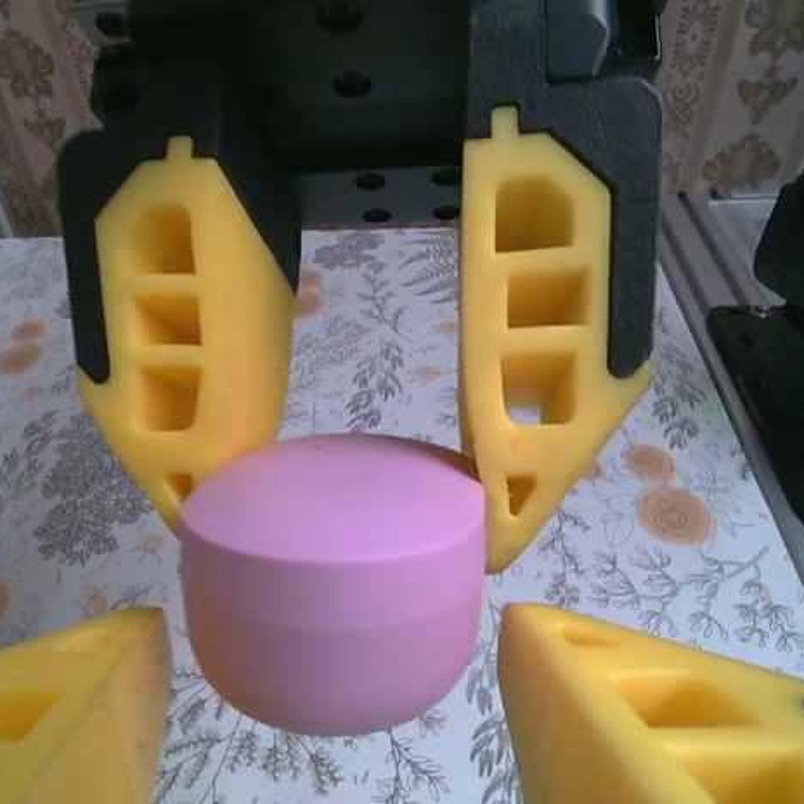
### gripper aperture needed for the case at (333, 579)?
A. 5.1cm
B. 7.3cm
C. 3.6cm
C.

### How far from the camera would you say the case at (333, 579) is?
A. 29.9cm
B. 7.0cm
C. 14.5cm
B.

